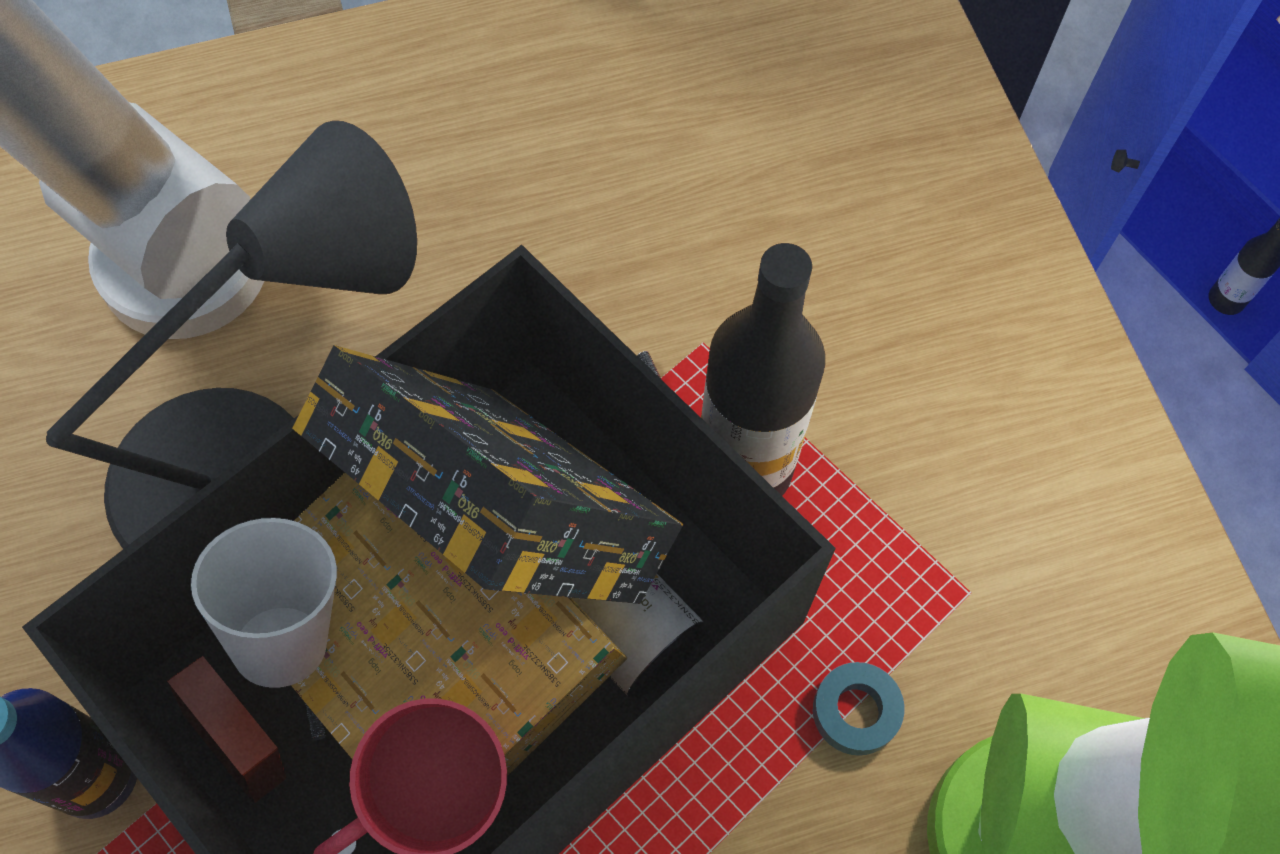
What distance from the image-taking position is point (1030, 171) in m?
1.176

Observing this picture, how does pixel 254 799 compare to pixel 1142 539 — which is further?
pixel 1142 539

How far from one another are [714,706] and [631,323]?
0.319 metres

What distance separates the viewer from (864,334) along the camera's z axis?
111.0cm

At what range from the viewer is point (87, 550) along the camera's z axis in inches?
40.49

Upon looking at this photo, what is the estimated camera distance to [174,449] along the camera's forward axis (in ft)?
3.423

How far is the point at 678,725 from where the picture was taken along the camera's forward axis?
91.5 centimetres

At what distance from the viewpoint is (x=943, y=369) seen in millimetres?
1098

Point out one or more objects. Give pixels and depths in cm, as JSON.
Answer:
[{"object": "box", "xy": [485, 481], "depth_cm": 77.6}, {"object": "cup", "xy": [268, 597], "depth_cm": 89.7}]

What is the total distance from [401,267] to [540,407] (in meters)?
0.212

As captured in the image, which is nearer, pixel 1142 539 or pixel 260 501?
pixel 260 501

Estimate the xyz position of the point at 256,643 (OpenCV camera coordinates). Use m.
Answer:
(-0.226, 0.128, 0.808)

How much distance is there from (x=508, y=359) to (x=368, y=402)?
0.224 m

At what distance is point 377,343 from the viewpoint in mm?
1102

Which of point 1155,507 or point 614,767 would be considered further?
point 1155,507

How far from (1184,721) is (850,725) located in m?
0.447

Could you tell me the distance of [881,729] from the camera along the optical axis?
96.0cm

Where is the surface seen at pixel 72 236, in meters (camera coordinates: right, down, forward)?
(-0.473, -0.159, 1.140)
